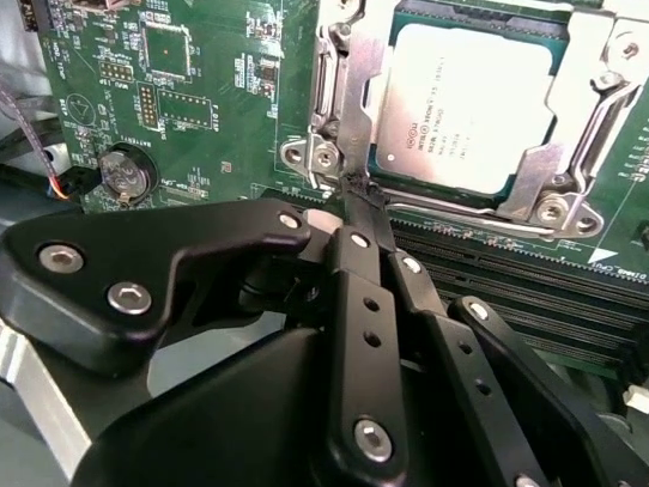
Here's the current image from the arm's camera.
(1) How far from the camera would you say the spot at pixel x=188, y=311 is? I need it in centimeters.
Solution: Depth: 9.6 centimeters.
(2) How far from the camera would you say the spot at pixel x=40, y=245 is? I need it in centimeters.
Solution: Depth: 7.3 centimeters.
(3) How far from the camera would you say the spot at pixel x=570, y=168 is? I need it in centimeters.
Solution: Depth: 13.0 centimeters.
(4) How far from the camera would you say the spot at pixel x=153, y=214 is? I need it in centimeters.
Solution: Depth: 9.2 centimeters.
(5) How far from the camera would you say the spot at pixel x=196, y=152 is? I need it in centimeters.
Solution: Depth: 17.0 centimeters.
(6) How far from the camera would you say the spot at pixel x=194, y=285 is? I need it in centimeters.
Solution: Depth: 9.3 centimeters.
